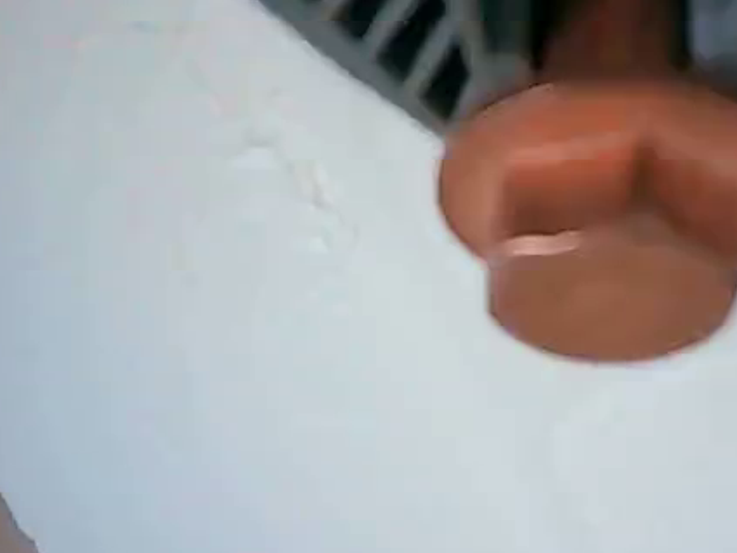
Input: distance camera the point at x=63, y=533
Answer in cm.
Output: ~24.1 cm
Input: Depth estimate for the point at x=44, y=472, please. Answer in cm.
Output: ~24.7 cm
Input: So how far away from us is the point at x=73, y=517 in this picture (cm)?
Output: ~24.3 cm
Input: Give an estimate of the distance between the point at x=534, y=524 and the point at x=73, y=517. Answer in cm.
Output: ~14.7 cm
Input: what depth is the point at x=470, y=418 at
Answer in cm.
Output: ~25.6 cm
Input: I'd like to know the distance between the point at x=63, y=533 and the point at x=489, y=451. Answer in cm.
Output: ~13.6 cm
